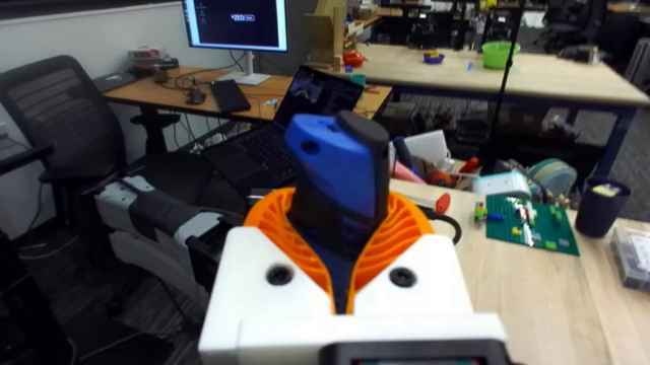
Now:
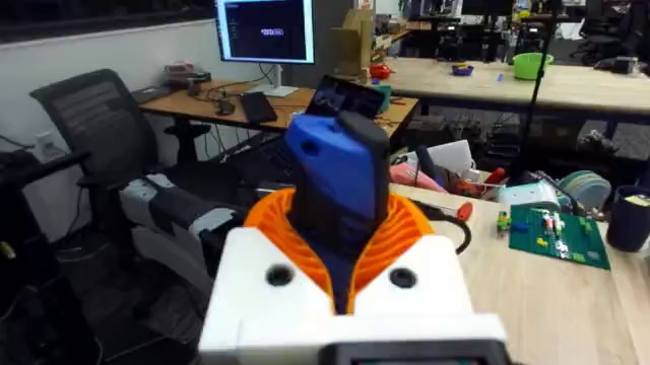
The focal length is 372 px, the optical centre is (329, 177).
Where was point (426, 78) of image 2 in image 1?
[398, 66]
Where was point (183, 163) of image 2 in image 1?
[152, 155]
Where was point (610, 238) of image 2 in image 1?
[579, 226]
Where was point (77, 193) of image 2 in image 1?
[38, 187]
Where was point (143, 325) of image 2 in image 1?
[117, 322]
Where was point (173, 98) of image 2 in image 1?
[139, 86]
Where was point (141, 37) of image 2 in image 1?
[102, 20]
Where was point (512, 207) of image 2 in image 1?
[487, 197]
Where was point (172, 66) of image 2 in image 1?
[136, 51]
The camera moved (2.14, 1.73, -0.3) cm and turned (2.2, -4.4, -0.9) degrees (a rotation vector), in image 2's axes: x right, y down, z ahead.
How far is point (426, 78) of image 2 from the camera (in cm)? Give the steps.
Match in image 1: (398, 66)
Lens distortion: small
Corrected for the turn = (398, 66) rotated by (-2.2, 4.4, 0.9) degrees = (429, 81)
Disparity in x = 429 − 426 = 3 px, too small to triangulate
Depth by eye ≈ 230.4 cm
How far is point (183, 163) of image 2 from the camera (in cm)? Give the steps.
Match in image 1: (152, 155)
Lens distortion: small
Corrected for the turn = (152, 155) rotated by (-2.2, 4.4, 0.9) degrees = (186, 167)
Disparity in y = 167 − 163 = 4 px, too small to triangulate
Depth by eye ≈ 199.9 cm
